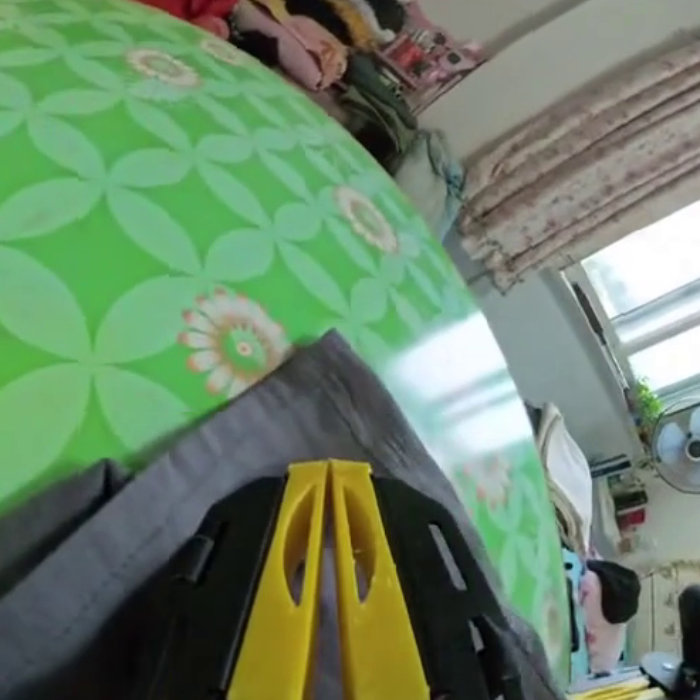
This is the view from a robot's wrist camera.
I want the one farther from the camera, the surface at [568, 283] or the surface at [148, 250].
The surface at [568, 283].
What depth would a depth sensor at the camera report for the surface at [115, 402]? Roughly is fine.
13 cm.
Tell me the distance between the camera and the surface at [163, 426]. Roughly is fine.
14 cm.
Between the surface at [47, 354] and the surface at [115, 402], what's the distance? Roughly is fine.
3 cm.
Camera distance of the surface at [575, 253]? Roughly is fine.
156 cm.
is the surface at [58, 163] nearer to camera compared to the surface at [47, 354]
No.
